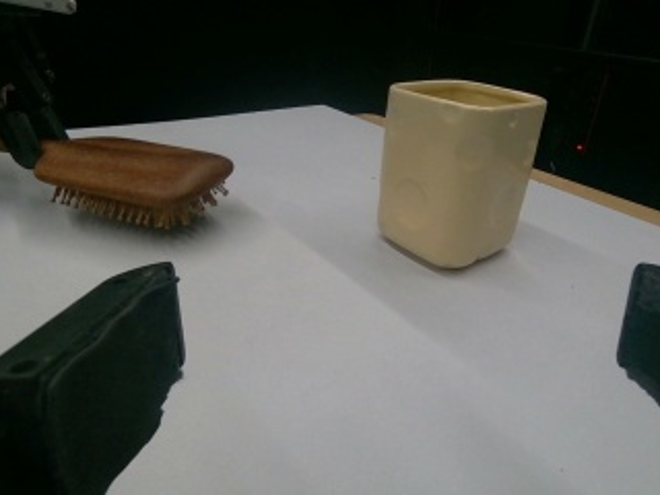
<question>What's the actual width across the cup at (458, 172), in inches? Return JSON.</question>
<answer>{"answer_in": 3.8}</answer>
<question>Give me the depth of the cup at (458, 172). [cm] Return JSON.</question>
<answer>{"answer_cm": 26.5}</answer>
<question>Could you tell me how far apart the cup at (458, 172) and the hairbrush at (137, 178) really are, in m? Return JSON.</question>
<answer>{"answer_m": 0.215}</answer>
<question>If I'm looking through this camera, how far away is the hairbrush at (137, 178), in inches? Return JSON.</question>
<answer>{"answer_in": 12.0}</answer>
